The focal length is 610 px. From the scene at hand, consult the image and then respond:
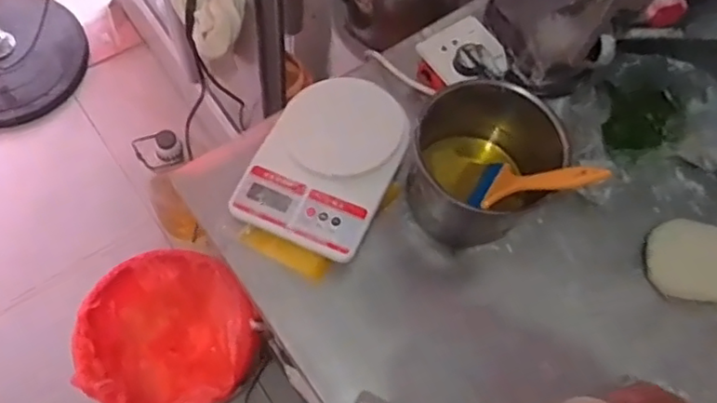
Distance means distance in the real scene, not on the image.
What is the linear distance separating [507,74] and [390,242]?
229mm

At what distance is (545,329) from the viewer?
26.17 inches

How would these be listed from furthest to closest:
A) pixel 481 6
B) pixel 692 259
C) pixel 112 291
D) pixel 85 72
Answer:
pixel 85 72
pixel 112 291
pixel 481 6
pixel 692 259

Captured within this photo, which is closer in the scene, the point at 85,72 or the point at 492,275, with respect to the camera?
the point at 492,275

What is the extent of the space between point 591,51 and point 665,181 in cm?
23.4

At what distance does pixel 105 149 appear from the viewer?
1540 millimetres

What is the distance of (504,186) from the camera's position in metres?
0.638

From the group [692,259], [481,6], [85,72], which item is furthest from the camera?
[85,72]

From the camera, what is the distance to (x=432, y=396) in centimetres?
62.8

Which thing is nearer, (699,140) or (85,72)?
(699,140)

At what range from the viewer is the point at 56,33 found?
1623 millimetres

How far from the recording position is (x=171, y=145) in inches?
47.30

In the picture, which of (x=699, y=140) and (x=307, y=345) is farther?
(x=699, y=140)

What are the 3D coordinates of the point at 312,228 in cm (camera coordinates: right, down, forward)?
(-5.1, 3.0, 65.5)

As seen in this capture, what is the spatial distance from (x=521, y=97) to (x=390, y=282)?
0.241 m

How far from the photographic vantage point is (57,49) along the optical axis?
158.9 cm

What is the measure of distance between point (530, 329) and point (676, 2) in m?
0.336

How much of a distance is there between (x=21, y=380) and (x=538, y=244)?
1.281m

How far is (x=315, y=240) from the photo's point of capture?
2.098 feet

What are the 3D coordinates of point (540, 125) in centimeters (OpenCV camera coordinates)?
(18.9, -7.9, 66.1)

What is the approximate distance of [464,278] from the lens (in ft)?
2.209

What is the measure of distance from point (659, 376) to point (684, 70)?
1.113 feet

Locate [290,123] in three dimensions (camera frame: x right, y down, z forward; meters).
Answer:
(-0.080, -0.090, 0.705)
